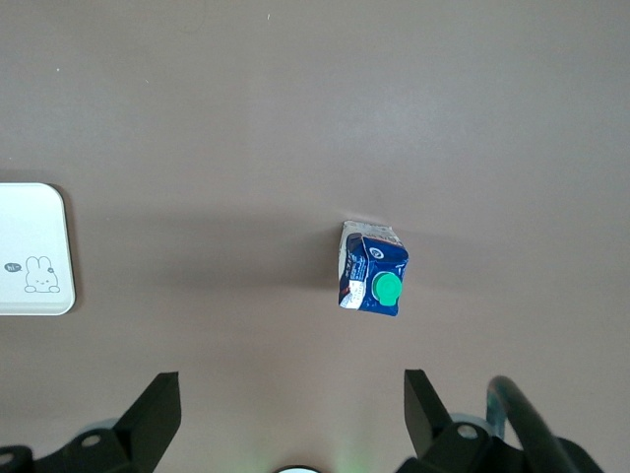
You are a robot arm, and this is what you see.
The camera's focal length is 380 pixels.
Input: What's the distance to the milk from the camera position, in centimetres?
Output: 41.5 cm.
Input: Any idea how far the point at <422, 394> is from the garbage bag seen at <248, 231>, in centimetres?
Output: I don't see any garbage bag in this image.
